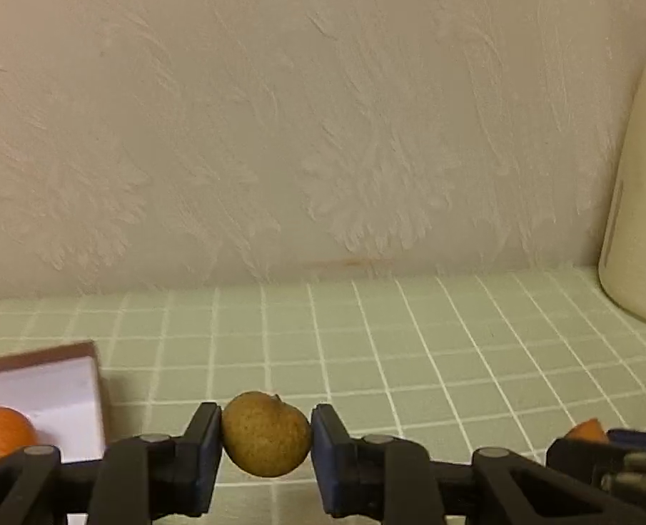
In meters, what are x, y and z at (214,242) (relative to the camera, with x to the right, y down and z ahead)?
(-0.092, -0.017, 0.447)

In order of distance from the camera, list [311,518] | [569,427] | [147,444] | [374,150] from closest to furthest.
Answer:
[147,444] < [311,518] < [569,427] < [374,150]

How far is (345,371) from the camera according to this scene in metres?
0.344

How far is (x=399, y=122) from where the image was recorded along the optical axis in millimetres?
425

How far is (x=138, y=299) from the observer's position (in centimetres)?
41.5

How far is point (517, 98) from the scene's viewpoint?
1.398ft

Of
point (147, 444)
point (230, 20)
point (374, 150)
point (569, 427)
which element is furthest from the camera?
point (374, 150)

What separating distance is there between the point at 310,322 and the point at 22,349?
0.220 m

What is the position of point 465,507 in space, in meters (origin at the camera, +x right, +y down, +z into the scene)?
(0.028, 0.046, 0.092)

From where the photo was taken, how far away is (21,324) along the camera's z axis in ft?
1.231

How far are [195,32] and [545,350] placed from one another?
1.155ft

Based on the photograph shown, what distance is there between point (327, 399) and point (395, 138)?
22.4cm

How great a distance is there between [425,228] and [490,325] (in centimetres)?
11.5

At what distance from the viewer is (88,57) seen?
0.364 m

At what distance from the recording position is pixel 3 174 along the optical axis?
38.9 cm

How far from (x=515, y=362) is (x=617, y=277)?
0.494 ft

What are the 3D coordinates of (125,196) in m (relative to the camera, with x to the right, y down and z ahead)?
(-0.162, -0.056, 0.417)

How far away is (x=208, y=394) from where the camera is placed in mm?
320

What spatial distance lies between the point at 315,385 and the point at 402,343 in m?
0.077

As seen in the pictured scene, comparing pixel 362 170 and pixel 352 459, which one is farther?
pixel 362 170

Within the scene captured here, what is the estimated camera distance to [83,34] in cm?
35.5

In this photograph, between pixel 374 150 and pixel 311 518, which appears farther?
pixel 374 150
